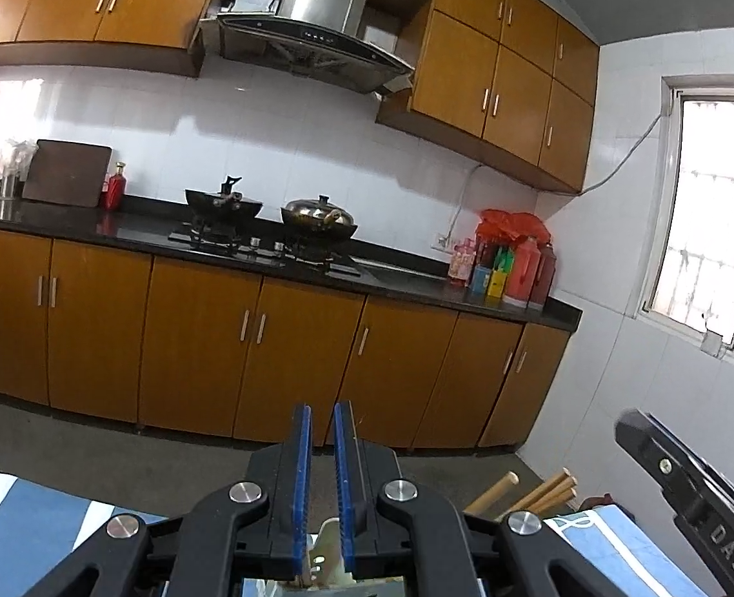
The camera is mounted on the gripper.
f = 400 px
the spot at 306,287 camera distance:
1.37m
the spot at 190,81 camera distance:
1.51m
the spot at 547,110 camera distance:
1.74m
